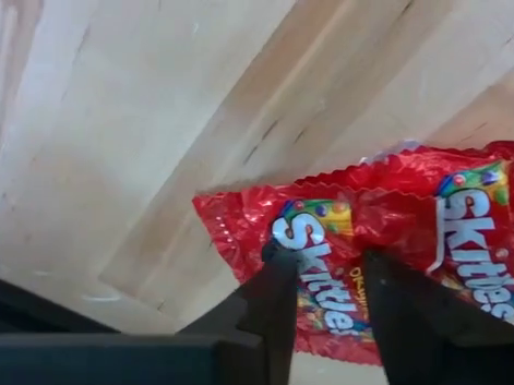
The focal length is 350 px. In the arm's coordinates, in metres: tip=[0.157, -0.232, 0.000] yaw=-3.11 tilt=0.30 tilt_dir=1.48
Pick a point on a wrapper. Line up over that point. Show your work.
Wrapper: at (329, 286)
Spot straight below the gripper: (332, 261)
Error right in the image: about -0.001 m
Error up in the image: about -0.002 m
Image right, in the arm's axes = (cos(yaw), sin(yaw)) = (cos(-3.11), sin(-3.11)) = (-1.000, -0.032)
Image up, in the arm's axes = (-sin(yaw), cos(yaw)) = (0.032, -1.000)
Move = error right * image right + error up * image up = -0.001 * (-1.000, -0.032) + (-0.002) * (0.032, -1.000) = (0.001, 0.002) m
New position = tip + move = (0.157, -0.232) + (0.001, 0.002) = (0.158, -0.230) m
Length of the move = sqrt(0.001^2 + 0.002^2) = 0.002 m
Already lined up (within 0.02 m)? 0.002 < 0.02, so yes
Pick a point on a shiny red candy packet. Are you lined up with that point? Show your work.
Shiny red candy packet: at (471, 240)
Spot straight below the gripper: (332, 261)
Error right in the image: about 0.036 m
Error up in the image: about 0.017 m
Image right, in the arm's axes = (cos(yaw), sin(yaw)) = (cos(-3.11), sin(-3.11)) = (-1.000, -0.032)
Image up, in the arm's axes = (-sin(yaw), cos(yaw)) = (0.032, -1.000)
Move = error right * image right + error up * image up = 0.036 * (-1.000, -0.032) + 0.017 * (0.032, -1.000) = (-0.035, -0.018) m
New position = tip + move = (0.157, -0.232) + (-0.035, -0.018) = (0.122, -0.250) m
Length of the move = sqrt((-0.035)^2 + (-0.018)^2) = 0.039 m
Lined up (within 0.02 m)? 0.039 >= 0.02, so no
